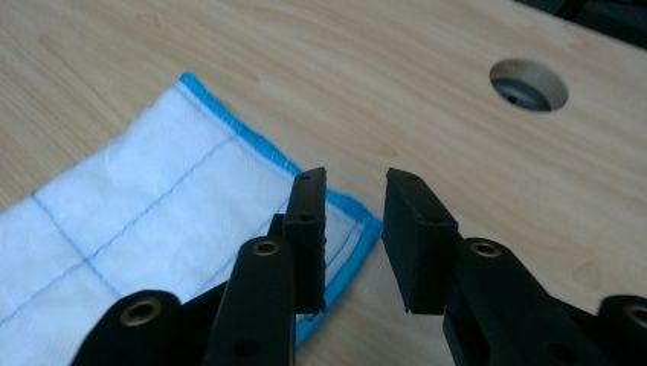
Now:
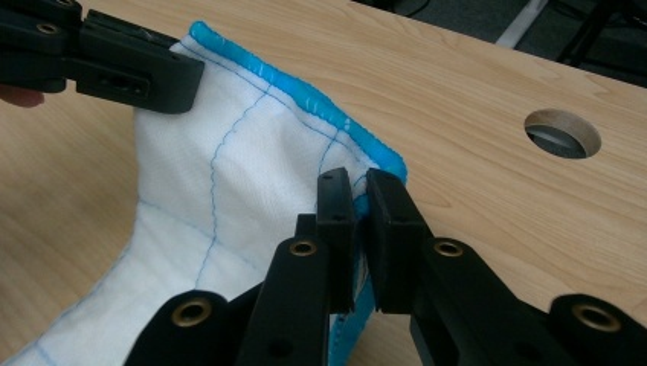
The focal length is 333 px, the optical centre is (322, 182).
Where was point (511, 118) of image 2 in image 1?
[477, 65]
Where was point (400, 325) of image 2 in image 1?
hidden
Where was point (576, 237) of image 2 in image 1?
[527, 194]
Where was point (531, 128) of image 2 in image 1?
[497, 80]
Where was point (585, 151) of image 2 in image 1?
[549, 105]
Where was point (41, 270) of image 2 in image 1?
out of view
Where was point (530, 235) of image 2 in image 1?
[479, 191]
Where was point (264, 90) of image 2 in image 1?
moved
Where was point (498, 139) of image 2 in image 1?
[459, 87]
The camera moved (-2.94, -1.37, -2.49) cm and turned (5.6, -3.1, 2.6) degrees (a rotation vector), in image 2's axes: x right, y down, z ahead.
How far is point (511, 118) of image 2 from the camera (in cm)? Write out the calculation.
In image 1: (477, 65)
Lens distortion: small
Without the rotation = (477, 65) rotated by (-5.6, 3.1, -2.6) degrees = (490, 91)
Shift in y = 91 − 118 = -27 px
Pixels from centre = 91 − 182 = -91 px
Depth = (focal length × move down − pixels from centre × move ahead) ÷ shift = (333 × (-1.37) − (-91) × (-2.49)) ÷ (-27) = (-456.21 − 226.59) ÷ (-27) = -682.8 ÷ (-27) = 25.3 cm
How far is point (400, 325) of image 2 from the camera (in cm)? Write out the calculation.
In image 1: hidden, so can't triangulate
Depth ≈ 16.6 cm
